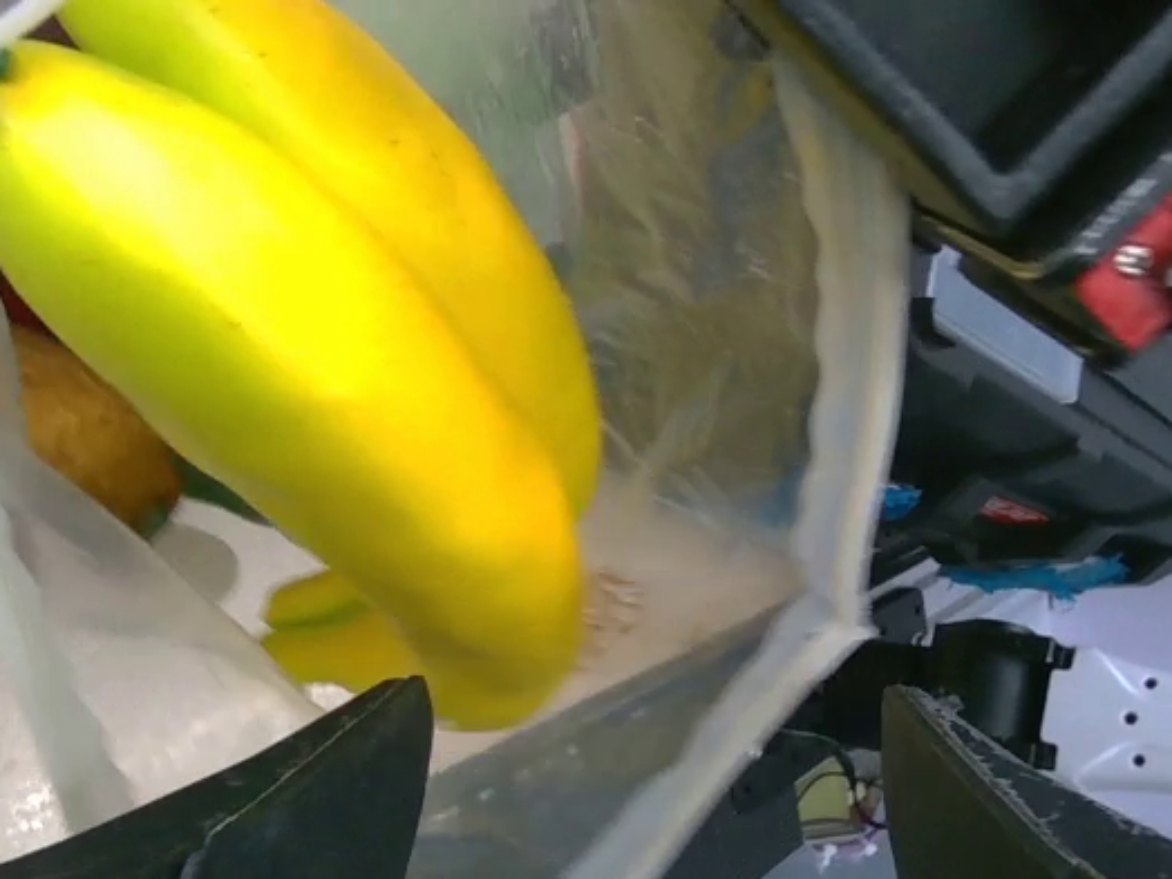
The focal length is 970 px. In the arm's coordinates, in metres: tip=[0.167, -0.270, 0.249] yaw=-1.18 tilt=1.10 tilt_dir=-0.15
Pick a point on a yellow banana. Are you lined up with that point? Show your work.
Yellow banana: pixel (211, 280)
Going straight down, the gripper lands at: (157, 624)
Offset right in the picture ≈ -0.062 m, after correcting for the viewing angle (in raw pixels, the point is right of the landing spot)
Offset up in the picture ≈ 0.054 m
Picture right, in the arm's axes = (cos(yaw), sin(yaw)) = (cos(-1.18), sin(-1.18)) = (0.381, -0.925)
Picture up, in the arm's axes = (-sin(yaw), cos(yaw)) = (0.925, 0.381)
Move = offset right × picture right + offset up × picture up = -0.062 × (0.381, -0.925) + 0.054 × (0.925, 0.381) = (0.026, 0.078) m
New position = tip + move = (0.167, -0.270) + (0.026, 0.078) = (0.193, -0.192) m
Length of the move = √(0.026² + 0.078²) = 0.082 m
Lined up (within 0.02 m)? 0.082 ≥ 0.02, so no
